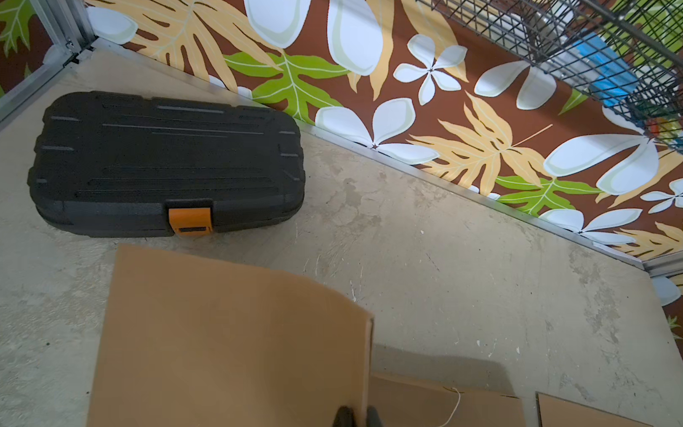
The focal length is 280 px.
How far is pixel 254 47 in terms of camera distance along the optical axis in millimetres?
402

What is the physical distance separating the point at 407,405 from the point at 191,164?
342 millimetres

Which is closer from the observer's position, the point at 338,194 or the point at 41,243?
the point at 41,243

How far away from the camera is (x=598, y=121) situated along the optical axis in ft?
1.219

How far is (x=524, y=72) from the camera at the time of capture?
0.342 meters

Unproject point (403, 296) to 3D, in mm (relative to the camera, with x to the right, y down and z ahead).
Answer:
(85, 103, 381)

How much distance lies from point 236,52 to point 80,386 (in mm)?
393

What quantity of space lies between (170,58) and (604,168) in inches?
28.20

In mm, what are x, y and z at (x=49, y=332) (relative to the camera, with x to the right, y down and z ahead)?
(-255, 97, 275)

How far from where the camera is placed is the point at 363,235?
1.310 feet

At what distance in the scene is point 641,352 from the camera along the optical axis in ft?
1.547

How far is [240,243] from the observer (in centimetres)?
34.8

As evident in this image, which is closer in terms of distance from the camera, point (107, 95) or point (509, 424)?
point (107, 95)

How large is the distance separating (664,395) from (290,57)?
0.788 meters

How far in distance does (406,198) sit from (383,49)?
8.19 inches

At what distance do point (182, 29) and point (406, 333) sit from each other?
495mm

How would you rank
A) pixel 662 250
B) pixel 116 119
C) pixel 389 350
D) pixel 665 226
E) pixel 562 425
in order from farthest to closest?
pixel 662 250, pixel 665 226, pixel 562 425, pixel 389 350, pixel 116 119

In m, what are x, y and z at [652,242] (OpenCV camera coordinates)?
(0.665, 0.059, 0.557)

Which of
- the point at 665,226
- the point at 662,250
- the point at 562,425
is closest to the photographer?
the point at 562,425

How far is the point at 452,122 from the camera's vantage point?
426 millimetres

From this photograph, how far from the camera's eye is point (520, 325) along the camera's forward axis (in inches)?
16.43

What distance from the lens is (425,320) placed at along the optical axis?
0.377m

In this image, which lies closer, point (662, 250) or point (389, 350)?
point (389, 350)
